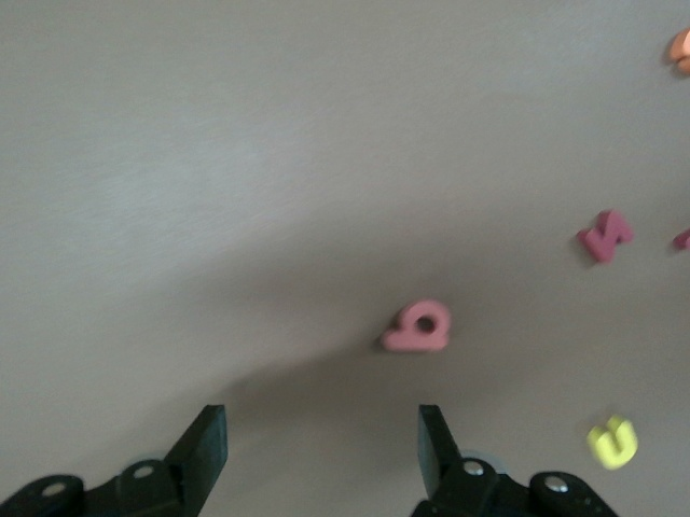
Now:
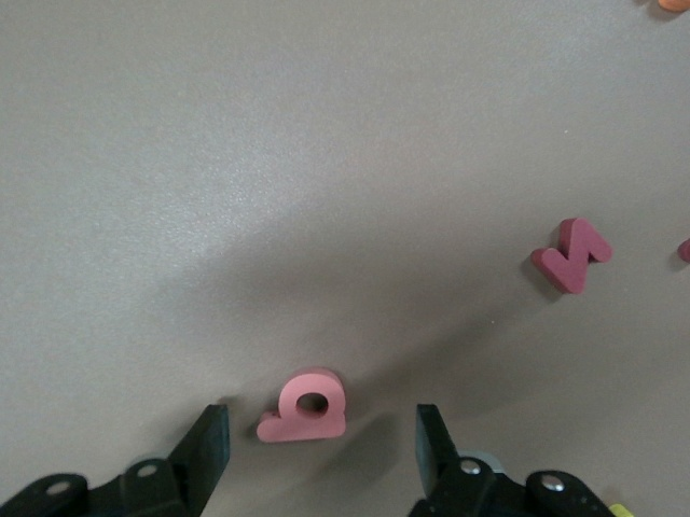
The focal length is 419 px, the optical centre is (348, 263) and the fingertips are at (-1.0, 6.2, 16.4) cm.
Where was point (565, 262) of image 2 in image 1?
[601, 241]
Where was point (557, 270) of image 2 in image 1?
[595, 246]
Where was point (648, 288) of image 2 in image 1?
[654, 264]
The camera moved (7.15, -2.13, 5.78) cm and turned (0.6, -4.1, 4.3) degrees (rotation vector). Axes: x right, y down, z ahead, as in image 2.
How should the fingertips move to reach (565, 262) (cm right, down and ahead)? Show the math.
Same point in image 1: (601, 241)
Lens distortion: small
Corrected for the turn = (601, 241) rotated by (-0.6, 4.1, -4.3) degrees = (641, 224)
Parallax in x = 641 - 565 = 76 px
Pixels from centre = 641 - 348 = 293 px
Depth = (focal length * move right - pixels from centre * move ahead) / parallax = (419 * 7.15 - 293 * 5.78) / 76 = (2995.85 - 1693.54) / 76 = 1302.31 / 76 = 17.1 cm
Right of the camera = (x - centre x) * depth / focal length = (565 - 348) * 17.1 / 419 = 8.9 cm
Down from the camera = (y - centre y) * depth / focal length = (262 - 263) * 17.1 / 419 = 0.0 cm
Offset = (right, down, depth) - fingertips = (8.9, 0.0, 17.1) - (-1.0, 6.2, 16.4) = (9.9, -6.2, 0.7) cm
Would closing now pinch that exact spot? no
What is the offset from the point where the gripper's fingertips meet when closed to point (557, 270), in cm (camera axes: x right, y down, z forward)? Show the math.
Same point in image 1: (595, 246)
Lens distortion: small
Corrected for the turn = (595, 246) rotated by (-0.6, 4.1, -4.3) degrees = (635, 229)
Parallax in x = 635 - 557 = 78 px
Pixels from centre = 635 - 348 = 287 px
Depth = (focal length * move right - pixels from centre * move ahead) / parallax = (419 * 7.15 - 287 * 5.78) / 78 = (2995.85 - 1658.86) / 78 = 1336.99 / 78 = 17.1 cm
Right of the camera = (x - centre x) * depth / focal length = (557 - 348) * 17.1 / 419 = 8.5 cm
Down from the camera = (y - centre y) * depth / focal length = (270 - 263) * 17.1 / 419 = 0.3 cm
Offset = (right, down, depth) - fingertips = (8.5, 0.3, 17.1) - (-1.0, 6.2, 16.4) = (9.5, -5.9, 0.7) cm
Would closing now pinch that exact spot? no
